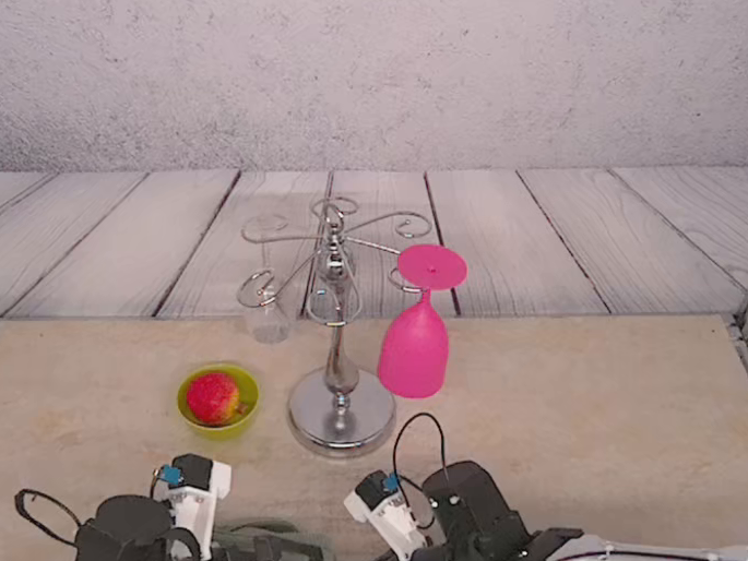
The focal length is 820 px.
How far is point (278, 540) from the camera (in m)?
0.694
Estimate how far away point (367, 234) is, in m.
0.944
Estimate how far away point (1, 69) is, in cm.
97.4
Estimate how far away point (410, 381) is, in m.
0.972
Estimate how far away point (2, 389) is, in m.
1.169
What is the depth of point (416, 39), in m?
0.948
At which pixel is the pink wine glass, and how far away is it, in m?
(414, 353), 0.951 m
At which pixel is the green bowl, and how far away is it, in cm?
(248, 391), 109.9 cm
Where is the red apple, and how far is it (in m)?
(211, 396), 1.068 m
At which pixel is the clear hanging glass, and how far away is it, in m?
(269, 314), 1.063 m
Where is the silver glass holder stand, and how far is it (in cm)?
(341, 412), 111.3 cm
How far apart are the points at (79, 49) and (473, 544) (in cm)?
71.0
